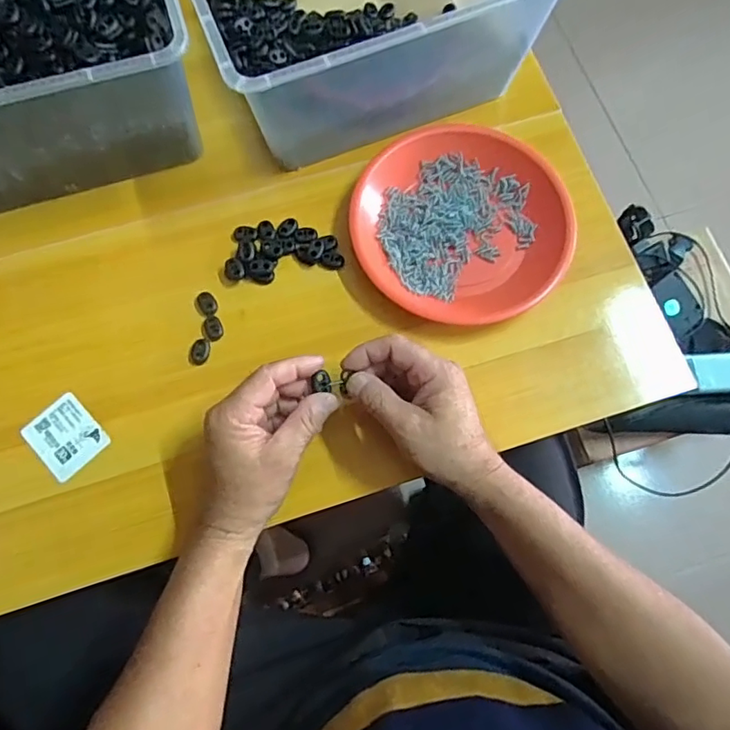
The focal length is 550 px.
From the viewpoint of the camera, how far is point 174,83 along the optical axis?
18.20 inches

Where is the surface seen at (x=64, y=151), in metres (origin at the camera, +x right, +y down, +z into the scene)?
(-0.260, -0.185, 0.477)

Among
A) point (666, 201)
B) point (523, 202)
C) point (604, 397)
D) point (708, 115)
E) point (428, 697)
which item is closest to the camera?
point (428, 697)

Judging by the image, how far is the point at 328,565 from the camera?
40.43 inches

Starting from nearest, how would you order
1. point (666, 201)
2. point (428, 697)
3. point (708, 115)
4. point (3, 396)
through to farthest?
1. point (428, 697)
2. point (3, 396)
3. point (708, 115)
4. point (666, 201)

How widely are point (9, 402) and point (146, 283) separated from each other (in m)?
0.15

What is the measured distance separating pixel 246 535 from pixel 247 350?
161mm

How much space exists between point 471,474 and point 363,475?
0.320 feet

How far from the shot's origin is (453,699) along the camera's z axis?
36.3 cm

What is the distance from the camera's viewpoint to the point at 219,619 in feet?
1.23

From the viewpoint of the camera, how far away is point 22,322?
465 millimetres

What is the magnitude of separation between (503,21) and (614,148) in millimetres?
801

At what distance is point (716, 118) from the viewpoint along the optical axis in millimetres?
1128

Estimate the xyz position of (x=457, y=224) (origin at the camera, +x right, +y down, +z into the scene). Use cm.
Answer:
(8.4, -12.9, 49.9)

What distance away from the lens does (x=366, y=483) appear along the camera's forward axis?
1.470 ft

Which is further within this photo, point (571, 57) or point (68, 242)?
point (571, 57)

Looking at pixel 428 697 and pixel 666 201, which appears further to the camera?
pixel 666 201

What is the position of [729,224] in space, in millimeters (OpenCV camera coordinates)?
(807, -312, 1198)

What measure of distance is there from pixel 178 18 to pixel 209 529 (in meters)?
0.37

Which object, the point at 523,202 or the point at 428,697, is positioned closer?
the point at 428,697

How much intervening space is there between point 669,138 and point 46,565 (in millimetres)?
1422

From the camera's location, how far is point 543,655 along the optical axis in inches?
17.24

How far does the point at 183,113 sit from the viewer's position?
0.48m
